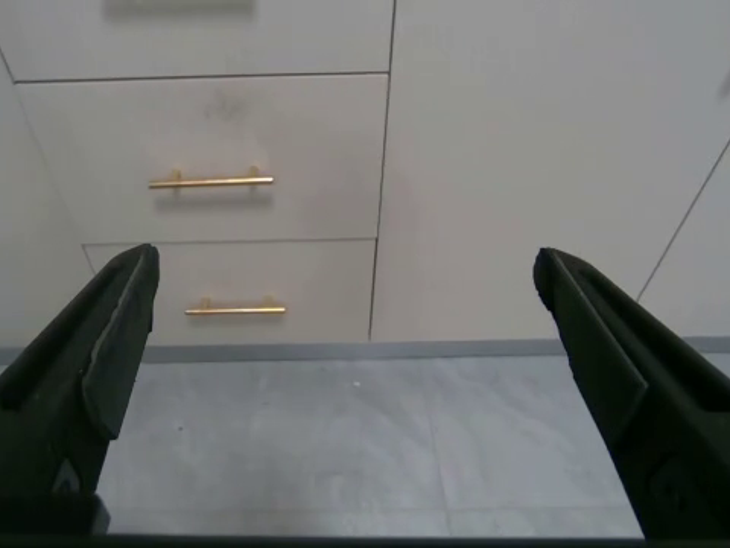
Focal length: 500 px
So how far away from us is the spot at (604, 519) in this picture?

Judging by eye, the spot at (604, 519) is 71.2 cm from the camera.

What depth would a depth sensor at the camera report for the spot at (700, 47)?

The estimated depth of the spot at (700, 47) from the camera is 52.3 cm.

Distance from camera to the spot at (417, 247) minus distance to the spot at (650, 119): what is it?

Along the viewing axis, the spot at (417, 247) lies beyond the spot at (650, 119) by 9.5 cm.

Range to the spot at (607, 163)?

In this image, the depth of the spot at (607, 163) is roughly 60.5 cm.

